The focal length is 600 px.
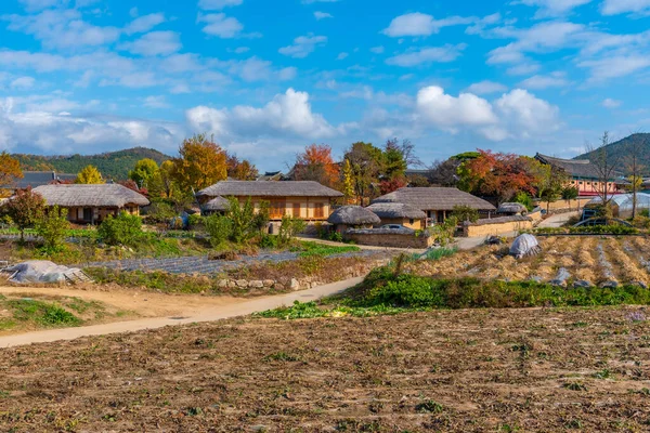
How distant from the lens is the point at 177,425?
19.5 ft

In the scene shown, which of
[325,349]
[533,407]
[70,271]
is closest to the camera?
[533,407]

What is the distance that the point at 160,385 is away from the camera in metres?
7.45

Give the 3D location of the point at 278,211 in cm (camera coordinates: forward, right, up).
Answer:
(3944, -301, 32)

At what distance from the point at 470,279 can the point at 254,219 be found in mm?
15576

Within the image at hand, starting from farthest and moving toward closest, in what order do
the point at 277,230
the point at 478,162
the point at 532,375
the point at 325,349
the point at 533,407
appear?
the point at 478,162 → the point at 277,230 → the point at 325,349 → the point at 532,375 → the point at 533,407

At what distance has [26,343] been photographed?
10742 millimetres

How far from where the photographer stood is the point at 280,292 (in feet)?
58.7

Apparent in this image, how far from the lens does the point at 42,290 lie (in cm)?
1533

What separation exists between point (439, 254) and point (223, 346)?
44.7ft

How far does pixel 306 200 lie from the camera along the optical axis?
1561 inches

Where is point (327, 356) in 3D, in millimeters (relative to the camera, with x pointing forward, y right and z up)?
(8773, 39, -2037)

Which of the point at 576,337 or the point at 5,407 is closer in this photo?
the point at 5,407

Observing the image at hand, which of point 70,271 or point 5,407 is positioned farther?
point 70,271

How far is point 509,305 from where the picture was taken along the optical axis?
13484 millimetres

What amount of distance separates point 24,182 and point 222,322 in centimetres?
6723

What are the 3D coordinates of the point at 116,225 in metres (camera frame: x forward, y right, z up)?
(22.89, -7.90, -0.35)

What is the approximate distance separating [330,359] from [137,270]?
11392mm

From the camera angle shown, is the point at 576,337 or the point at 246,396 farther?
the point at 576,337

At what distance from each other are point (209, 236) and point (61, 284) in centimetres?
1123

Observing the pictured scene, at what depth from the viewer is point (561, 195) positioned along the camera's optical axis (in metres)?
58.5

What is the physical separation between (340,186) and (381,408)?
43954 millimetres

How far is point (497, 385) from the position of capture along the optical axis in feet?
23.2
